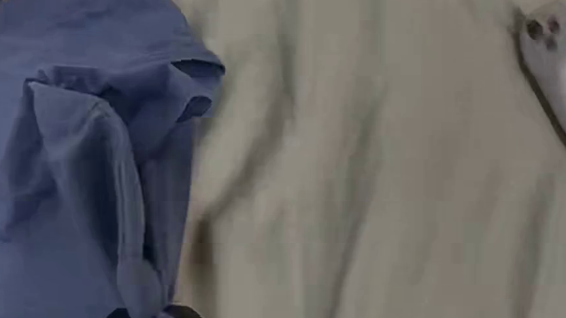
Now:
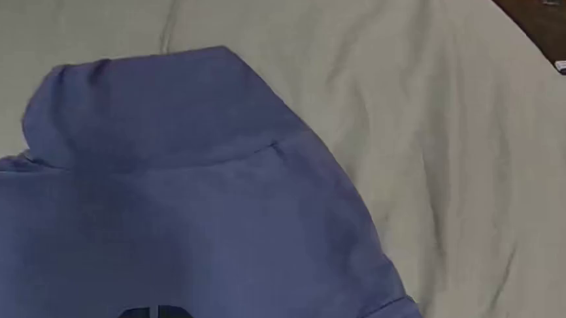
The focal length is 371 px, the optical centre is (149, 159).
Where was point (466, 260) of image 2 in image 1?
[326, 101]
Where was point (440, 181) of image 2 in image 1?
[294, 33]
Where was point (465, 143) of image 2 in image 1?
out of view
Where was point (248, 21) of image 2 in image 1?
out of view
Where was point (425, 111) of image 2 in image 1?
out of view
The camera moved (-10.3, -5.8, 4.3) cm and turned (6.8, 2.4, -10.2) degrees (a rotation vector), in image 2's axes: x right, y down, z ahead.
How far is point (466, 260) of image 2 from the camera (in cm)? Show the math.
Match in image 1: (326, 101)
Lens distortion: too large to triangulate
Depth by eye ≈ 17.9 cm
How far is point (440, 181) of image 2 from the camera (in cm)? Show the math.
Match in image 1: (294, 33)
Lens distortion: too large to triangulate
Depth by eye ≈ 21.2 cm
